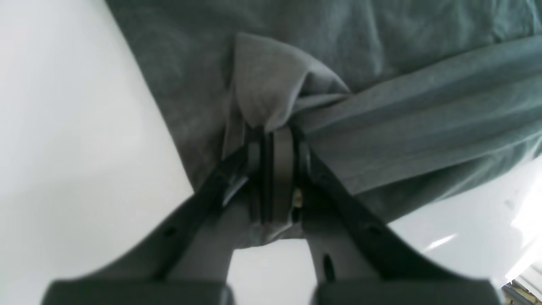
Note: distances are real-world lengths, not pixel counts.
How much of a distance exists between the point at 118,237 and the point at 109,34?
0.103 meters

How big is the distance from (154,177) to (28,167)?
0.191 feet

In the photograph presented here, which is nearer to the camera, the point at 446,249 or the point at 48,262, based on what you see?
the point at 48,262

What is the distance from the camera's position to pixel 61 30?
3.78 inches

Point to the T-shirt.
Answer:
(381,127)

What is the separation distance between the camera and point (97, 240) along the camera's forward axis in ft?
0.408

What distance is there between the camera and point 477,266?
0.619ft

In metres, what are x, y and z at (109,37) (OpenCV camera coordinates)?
(-0.073, -0.052, 0.101)

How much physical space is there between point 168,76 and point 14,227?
0.113 m

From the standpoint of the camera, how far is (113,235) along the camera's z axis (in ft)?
0.410

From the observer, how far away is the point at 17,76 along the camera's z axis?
3.87 inches

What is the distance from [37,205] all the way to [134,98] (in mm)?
76

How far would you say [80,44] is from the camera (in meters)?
0.099

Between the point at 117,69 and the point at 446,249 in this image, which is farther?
the point at 446,249

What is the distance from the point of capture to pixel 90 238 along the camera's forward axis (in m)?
0.124

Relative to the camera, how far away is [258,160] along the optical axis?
0.093 metres

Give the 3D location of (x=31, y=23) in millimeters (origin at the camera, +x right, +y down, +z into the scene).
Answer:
(-102, -55, 94)
